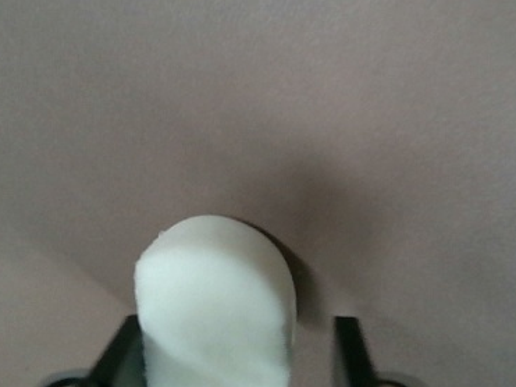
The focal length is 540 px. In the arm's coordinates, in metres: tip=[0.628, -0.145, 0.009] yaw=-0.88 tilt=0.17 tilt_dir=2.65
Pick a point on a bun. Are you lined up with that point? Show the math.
Bun: at (217, 336)
Where the gripper would land: (240, 364)
Error right in the image ≈ 0.000 m
Error up in the image ≈ 0.020 m
Image right, in the arm's axes = (cos(yaw), sin(yaw)) = (cos(-0.88), sin(-0.88)) = (0.637, -0.771)
Image up, in the arm's axes = (-sin(yaw), cos(yaw)) = (0.771, 0.637)
Move = error right × image right + error up × image up = 0.000 × (0.637, -0.771) + 0.020 × (0.771, 0.637) = (0.015, 0.013) m
Goal = tip + move = (0.628, -0.145) + (0.015, 0.013) = (0.643, -0.132) m
Distance to move = √(0.015² + 0.013²) = 0.01985 m
Lined up (within 0.02 m)? 0.01985 < 0.02, so yes
